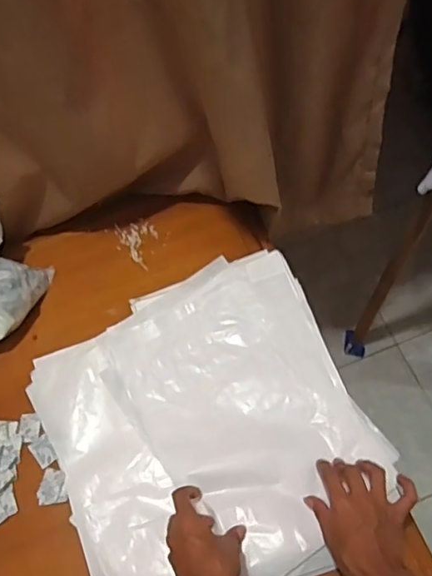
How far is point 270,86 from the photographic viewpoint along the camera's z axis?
2.304 ft

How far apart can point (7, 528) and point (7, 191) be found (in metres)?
0.454

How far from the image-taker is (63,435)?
28.23 inches

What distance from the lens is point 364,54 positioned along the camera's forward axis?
0.706m

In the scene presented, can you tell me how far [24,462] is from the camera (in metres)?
0.703

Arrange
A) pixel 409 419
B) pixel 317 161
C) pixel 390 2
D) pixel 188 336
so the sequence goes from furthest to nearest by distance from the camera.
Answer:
pixel 409 419
pixel 317 161
pixel 188 336
pixel 390 2

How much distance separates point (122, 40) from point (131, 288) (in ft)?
1.110

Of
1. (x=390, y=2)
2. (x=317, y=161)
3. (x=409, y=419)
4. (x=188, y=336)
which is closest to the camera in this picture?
(x=390, y=2)

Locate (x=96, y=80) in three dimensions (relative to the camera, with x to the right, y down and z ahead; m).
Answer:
(-0.128, -0.217, 0.627)

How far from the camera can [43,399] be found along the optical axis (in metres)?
0.747

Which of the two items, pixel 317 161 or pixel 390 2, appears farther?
pixel 317 161

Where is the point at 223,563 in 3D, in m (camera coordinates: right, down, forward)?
(0.008, 0.285, 0.537)

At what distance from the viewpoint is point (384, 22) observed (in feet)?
2.213

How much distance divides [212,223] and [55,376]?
323mm

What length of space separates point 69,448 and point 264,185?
0.427m

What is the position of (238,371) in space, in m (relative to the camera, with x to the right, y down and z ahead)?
(0.030, 0.115, 0.737)

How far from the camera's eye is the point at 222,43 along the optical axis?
0.526 m

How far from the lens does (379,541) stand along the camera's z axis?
21.65 inches

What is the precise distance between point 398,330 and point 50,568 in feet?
4.104

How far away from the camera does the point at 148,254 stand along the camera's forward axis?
846 mm

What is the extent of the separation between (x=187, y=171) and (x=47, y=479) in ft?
1.605

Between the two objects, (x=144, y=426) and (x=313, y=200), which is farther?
(x=313, y=200)

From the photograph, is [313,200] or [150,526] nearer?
[150,526]
